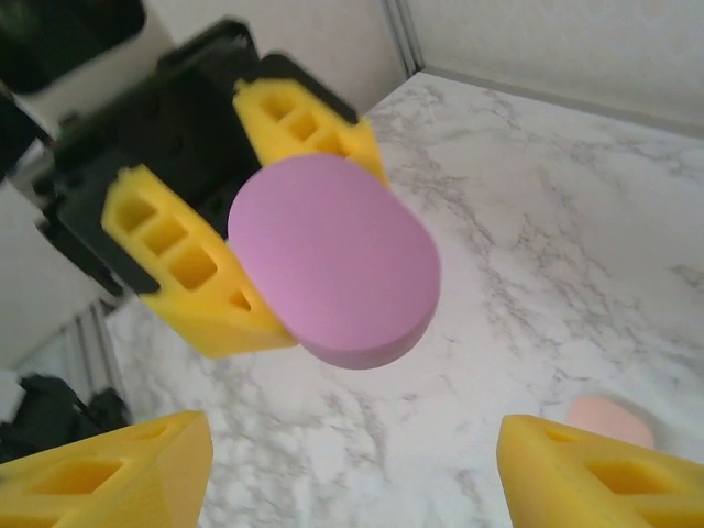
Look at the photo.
**Question:** What's the depth of point (497, 287) in this frame? Tell me briefly.
**Answer:** It's 46 cm away.

**Question:** From the camera's point of view, which is nearer: point (62, 145) or point (660, 395)? Tell me briefly.
**Answer:** Point (62, 145) is in front.

**Question:** Point (20, 487): more than 10 cm from the lens or not? Write 1 for yes and 0 for no.
**Answer:** 0

**Question:** How much distance separates the camera from point (200, 172)? Tell me briefly.
**Answer:** It's roughly 16 cm from the lens.

**Question:** What is the depth value of point (320, 365)? Tell me briefly.
**Answer:** Roughly 48 cm.

**Question:** From the viewpoint of this shot, is point (519, 279) under 110 cm away? Write 1 for yes and 0 for no.
**Answer:** 1

**Question:** How far do you reckon point (20, 487) is from point (200, 172)? Tell me briefly.
**Answer:** I get 12 cm.

